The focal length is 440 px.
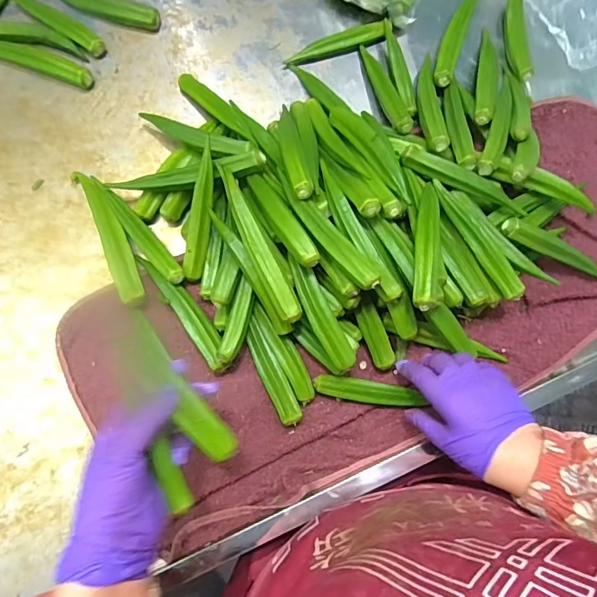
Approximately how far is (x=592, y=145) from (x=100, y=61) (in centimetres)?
57.9

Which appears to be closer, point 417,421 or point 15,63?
point 417,421

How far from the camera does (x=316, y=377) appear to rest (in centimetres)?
43.3

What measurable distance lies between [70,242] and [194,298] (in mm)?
152

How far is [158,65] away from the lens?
51.5 cm

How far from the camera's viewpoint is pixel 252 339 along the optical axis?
43.7 cm

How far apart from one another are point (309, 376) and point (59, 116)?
0.410m

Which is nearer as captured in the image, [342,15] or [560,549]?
[560,549]

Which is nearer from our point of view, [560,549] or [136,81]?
[560,549]

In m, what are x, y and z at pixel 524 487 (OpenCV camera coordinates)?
(0.167, 0.140, 0.322)

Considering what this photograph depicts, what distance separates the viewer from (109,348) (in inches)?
17.38

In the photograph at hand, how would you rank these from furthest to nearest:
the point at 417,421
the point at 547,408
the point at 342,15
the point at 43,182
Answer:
the point at 547,408
the point at 342,15
the point at 43,182
the point at 417,421

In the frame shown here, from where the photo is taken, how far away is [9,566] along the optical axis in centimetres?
40.3

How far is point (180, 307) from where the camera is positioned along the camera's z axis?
0.435 m

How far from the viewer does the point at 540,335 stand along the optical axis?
1.505ft

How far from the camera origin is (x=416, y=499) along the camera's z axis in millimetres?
308

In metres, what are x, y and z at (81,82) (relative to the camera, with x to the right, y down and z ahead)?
(-0.247, -0.246, 0.498)

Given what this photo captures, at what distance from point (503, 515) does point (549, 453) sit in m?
0.078

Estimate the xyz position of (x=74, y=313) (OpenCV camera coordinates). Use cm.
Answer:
(-23.3, 1.6, 45.3)

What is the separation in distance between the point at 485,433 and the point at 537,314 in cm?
18.4

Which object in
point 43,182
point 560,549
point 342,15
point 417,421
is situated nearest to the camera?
point 560,549

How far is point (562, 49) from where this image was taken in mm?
523

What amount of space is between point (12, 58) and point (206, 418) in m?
0.488
